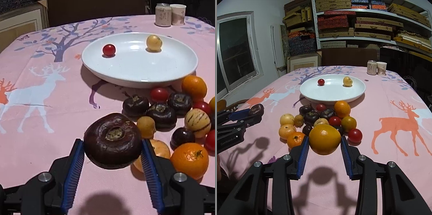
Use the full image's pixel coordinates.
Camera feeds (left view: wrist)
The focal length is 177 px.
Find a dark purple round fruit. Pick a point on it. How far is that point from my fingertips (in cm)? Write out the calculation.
Where the fingertips would meet: at (111, 146), depth ~ 13.1 cm
Dark purple round fruit: at (113, 141), depth ~ 11.6 cm
Forward = object depth - fingertip depth = 11.6 - 13.1 = -1.5 cm
Right of the fingertips ~ 0.1 cm
Down from the fingertips ~ -0.7 cm
Total distance = sqrt(forward**2 + right**2 + down**2) = sqrt((-1.5)**2 + 0.1**2 + (-0.7)**2) = 1.7 cm
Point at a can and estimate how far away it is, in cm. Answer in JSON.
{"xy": [162, 14], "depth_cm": 60.7}
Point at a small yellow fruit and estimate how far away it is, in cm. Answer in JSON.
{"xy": [154, 43], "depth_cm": 41.7}
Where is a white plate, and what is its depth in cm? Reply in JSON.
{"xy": [172, 78], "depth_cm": 28.3}
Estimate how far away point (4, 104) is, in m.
0.31
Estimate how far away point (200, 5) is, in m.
1.25
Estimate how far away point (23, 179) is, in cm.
18.8
